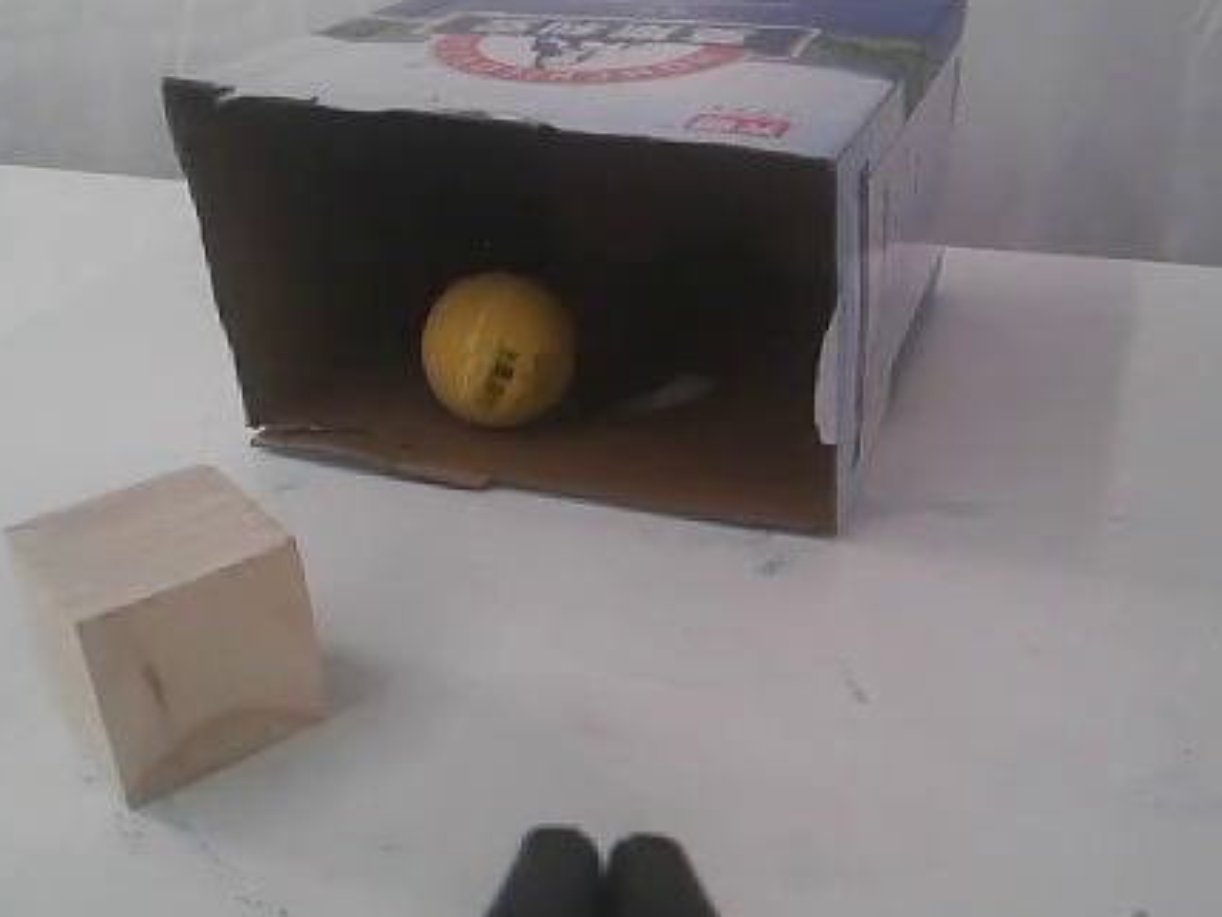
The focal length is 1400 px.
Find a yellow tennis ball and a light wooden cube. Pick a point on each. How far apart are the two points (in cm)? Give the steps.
Yellow tennis ball: pixel (497, 334), depth ≈ 52.8 cm
Light wooden cube: pixel (166, 599), depth ≈ 36.2 cm
Difference across the image ≈ 12.0 cm
Depth difference = 52.8 − 36.2 = 16.6 cm
Distance = √(difference across the image² + depth difference²) = √(12.0² + 16.6²) = 20.5 cm
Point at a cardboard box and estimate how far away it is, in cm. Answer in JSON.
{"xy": [710, 158], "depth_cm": 42.4}
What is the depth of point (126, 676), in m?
0.365
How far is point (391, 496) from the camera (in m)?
0.518
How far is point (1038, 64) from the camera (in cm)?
71.7
